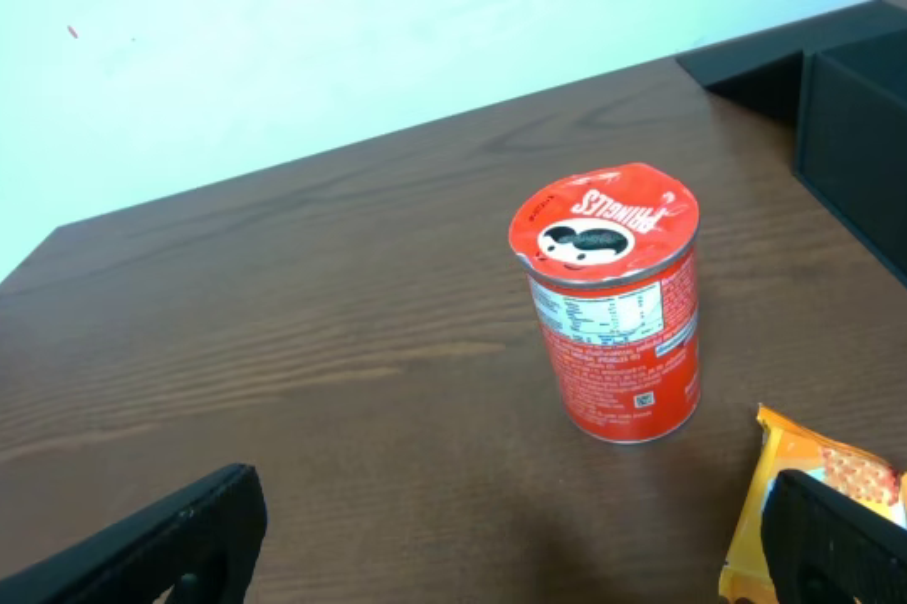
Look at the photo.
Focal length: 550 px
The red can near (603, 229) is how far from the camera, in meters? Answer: I'd say 0.203 meters.
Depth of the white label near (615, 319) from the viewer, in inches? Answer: I'd estimate 7.6 inches.
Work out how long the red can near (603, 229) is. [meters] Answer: I make the red can near (603, 229) about 0.117 meters.
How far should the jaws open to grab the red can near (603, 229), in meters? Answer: My estimate is 0.060 meters.
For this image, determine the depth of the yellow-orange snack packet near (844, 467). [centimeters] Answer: It's 18.9 centimeters away.
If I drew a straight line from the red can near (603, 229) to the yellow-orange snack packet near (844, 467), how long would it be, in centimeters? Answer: That's roughly 11.9 centimeters.
